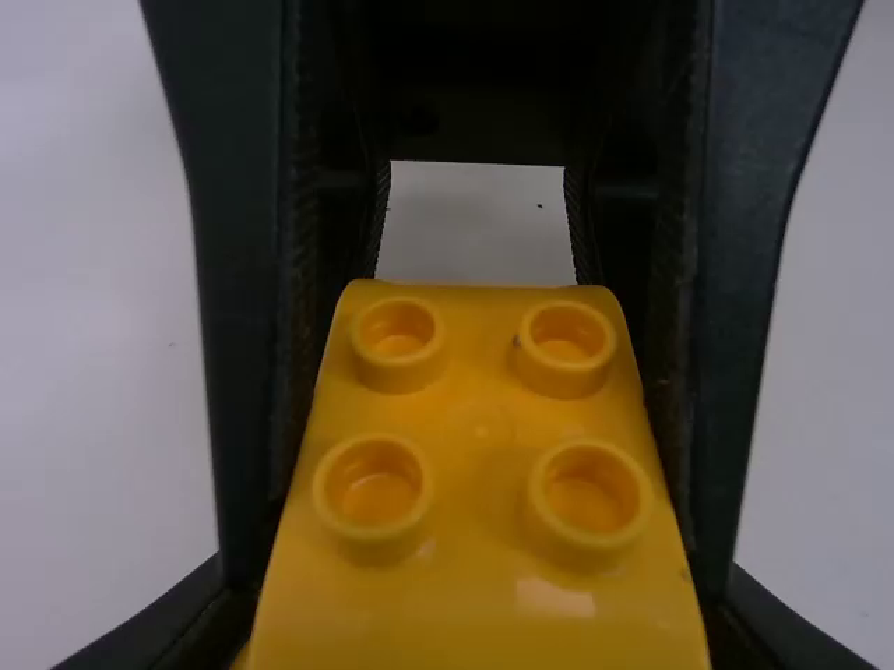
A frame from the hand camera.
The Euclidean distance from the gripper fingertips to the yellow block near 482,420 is 5 cm.
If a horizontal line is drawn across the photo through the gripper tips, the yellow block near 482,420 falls above it.
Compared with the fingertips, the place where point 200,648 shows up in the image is lower.
